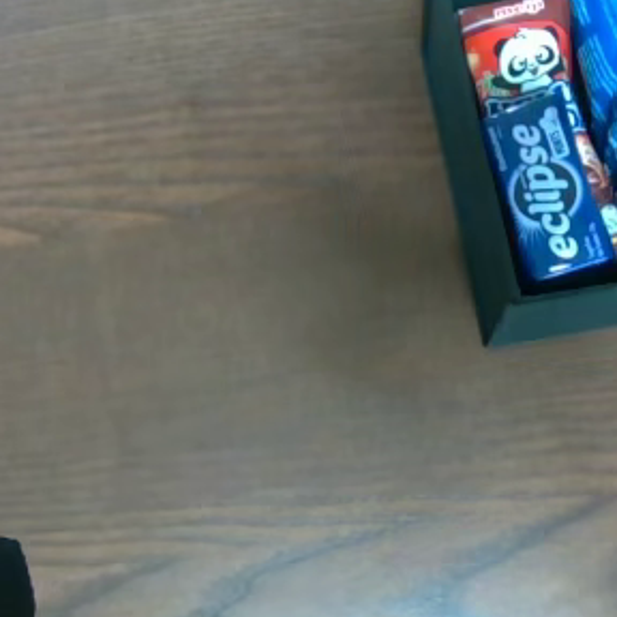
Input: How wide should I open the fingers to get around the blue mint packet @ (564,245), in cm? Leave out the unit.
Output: 3.5
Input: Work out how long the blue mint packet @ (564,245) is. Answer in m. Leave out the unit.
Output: 0.080
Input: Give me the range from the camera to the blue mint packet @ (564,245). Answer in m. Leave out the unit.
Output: 0.296
